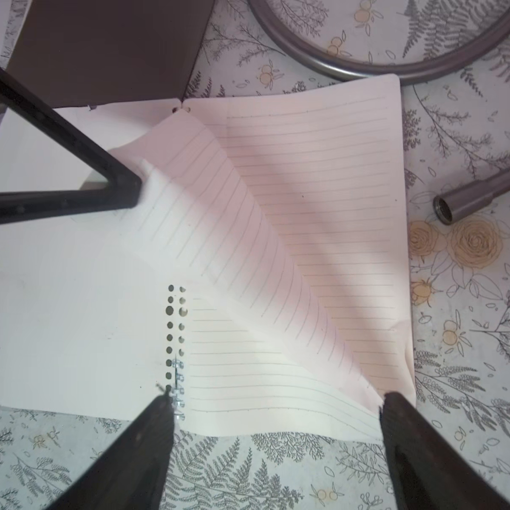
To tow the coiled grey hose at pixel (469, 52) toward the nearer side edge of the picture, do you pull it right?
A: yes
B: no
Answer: A
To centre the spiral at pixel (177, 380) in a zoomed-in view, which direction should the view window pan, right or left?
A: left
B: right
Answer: A
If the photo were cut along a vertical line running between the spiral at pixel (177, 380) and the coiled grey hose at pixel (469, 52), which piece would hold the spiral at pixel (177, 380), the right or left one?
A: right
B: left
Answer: B
